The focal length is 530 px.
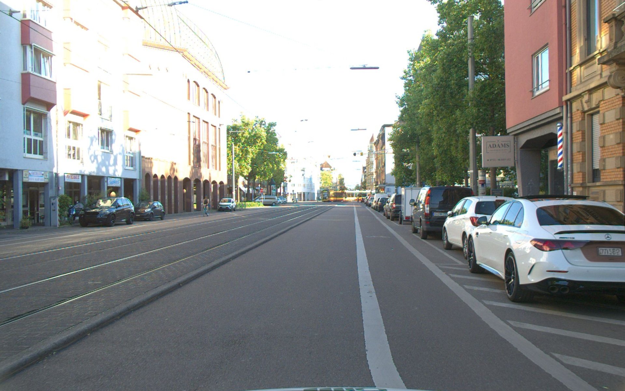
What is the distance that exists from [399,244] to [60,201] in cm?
2278

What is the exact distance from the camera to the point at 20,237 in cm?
2429

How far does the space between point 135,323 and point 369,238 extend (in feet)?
41.8

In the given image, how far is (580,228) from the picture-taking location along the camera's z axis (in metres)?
6.82

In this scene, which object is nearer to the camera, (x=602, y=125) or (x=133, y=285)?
(x=133, y=285)

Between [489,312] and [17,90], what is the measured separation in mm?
28611

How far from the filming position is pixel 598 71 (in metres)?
15.1

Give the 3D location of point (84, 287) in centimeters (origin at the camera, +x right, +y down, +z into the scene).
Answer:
(-389, 152, 876)

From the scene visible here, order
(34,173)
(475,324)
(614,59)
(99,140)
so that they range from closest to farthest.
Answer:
(475,324) < (614,59) < (34,173) < (99,140)

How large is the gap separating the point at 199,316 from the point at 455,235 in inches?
363

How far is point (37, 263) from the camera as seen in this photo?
40.3 feet

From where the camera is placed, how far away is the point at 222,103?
7229 cm

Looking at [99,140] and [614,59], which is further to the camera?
[99,140]

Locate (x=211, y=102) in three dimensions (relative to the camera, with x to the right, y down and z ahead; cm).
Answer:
(-1362, -1100, 6773)

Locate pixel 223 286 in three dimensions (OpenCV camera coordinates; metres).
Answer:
(-1.59, 1.51, 8.87)

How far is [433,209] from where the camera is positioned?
18073mm

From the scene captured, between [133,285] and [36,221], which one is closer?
[133,285]

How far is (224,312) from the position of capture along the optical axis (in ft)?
22.8

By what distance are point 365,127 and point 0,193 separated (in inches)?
1361

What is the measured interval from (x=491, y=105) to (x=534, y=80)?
467 inches

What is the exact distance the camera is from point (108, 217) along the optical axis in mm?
31949

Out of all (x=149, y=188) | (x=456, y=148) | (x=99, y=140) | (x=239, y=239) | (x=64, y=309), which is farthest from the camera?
(x=149, y=188)

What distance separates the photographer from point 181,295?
26.5ft
